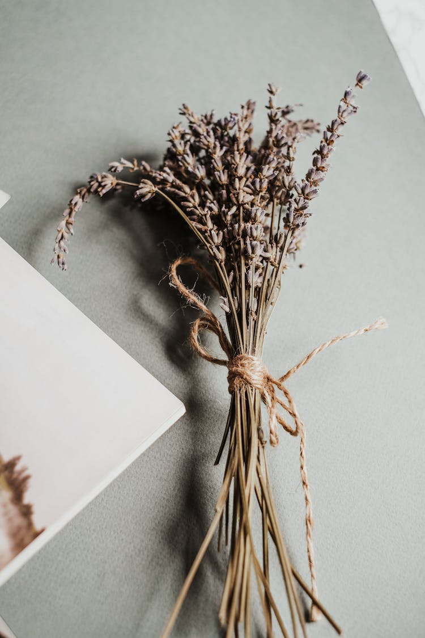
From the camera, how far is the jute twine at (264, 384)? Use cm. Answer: Around 27.8 cm.
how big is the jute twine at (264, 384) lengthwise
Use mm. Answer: Around 170 mm.
